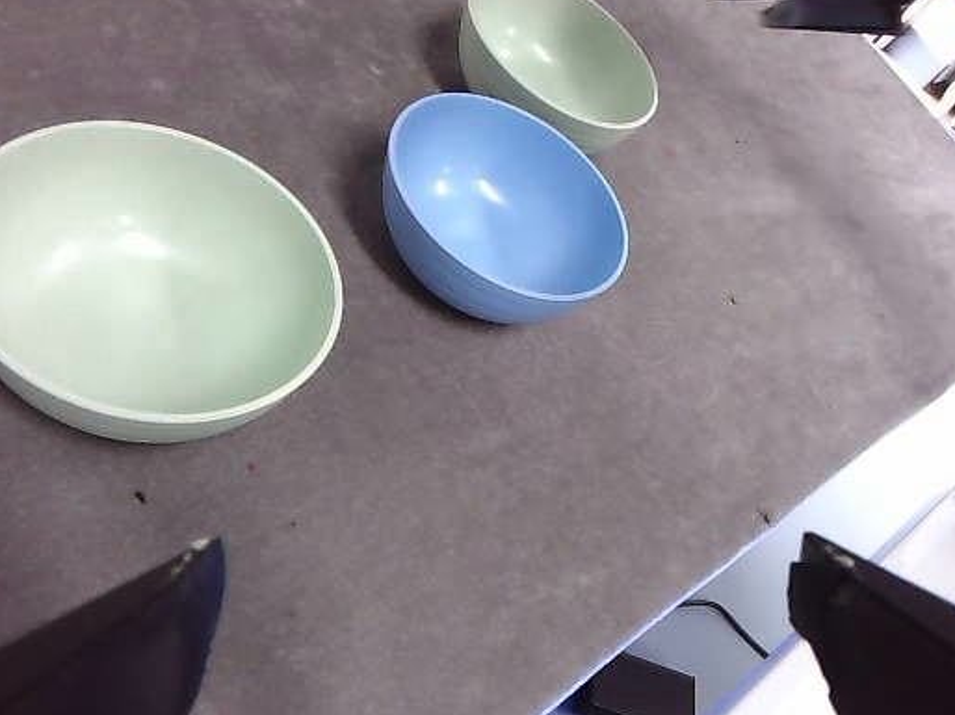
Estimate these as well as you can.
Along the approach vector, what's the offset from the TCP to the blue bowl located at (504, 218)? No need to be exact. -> 15 in
